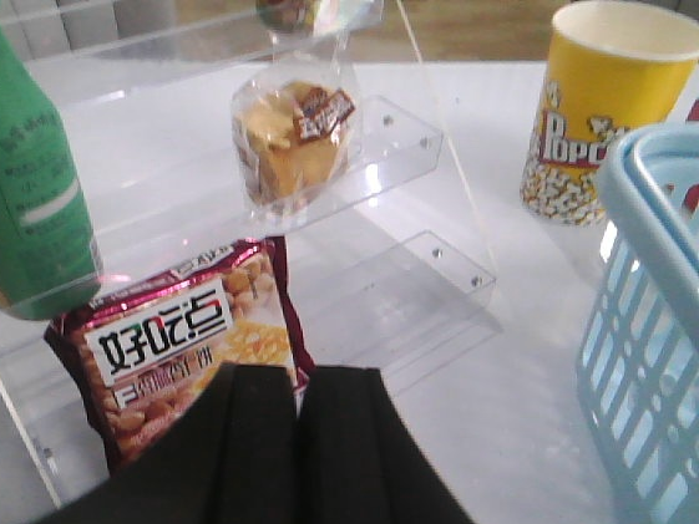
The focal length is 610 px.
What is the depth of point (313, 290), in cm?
52.2
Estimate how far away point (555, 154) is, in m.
0.55
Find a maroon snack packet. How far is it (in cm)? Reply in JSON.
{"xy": [182, 355], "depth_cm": 35.1}
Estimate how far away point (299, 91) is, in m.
0.41
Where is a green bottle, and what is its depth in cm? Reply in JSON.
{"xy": [8, 174], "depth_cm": 28.9}
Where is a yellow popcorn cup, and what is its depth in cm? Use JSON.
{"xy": [599, 112], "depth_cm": 49.8}
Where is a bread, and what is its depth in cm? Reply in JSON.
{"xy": [290, 136], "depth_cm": 39.2}
